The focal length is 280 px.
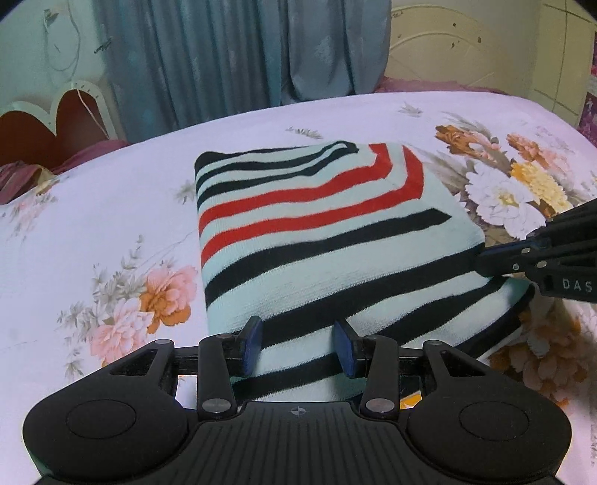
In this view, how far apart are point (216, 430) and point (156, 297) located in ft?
0.67

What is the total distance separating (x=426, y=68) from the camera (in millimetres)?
1282

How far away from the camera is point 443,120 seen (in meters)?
0.41

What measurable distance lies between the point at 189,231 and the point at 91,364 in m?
0.17

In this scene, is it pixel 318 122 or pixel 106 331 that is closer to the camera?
pixel 106 331

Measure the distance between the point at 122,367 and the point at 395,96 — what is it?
23.27 inches

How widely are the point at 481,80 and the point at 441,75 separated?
1.283 ft

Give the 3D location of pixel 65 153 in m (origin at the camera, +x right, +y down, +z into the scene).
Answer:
(-1.337, -0.567, 1.132)

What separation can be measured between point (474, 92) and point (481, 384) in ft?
2.40

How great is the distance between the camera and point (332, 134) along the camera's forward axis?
0.38 meters

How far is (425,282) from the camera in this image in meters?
0.18

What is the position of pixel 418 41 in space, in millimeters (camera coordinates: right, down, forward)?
(711, -1206, 1145)

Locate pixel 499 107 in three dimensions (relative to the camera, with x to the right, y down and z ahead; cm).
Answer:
(47.7, -33.5, 45.5)

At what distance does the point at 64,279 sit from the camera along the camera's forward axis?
0.24 m

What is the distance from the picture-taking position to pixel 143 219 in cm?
29.9

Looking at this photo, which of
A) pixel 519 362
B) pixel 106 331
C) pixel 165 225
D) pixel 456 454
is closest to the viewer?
pixel 456 454

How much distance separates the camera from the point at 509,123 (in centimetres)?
40.6

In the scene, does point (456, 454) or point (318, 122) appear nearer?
point (456, 454)

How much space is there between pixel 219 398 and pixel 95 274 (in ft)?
0.88

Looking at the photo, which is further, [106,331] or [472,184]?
[472,184]

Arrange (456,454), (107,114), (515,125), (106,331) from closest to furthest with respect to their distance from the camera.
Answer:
1. (456,454)
2. (106,331)
3. (515,125)
4. (107,114)

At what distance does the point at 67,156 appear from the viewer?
1145 millimetres

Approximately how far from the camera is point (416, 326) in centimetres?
15.8
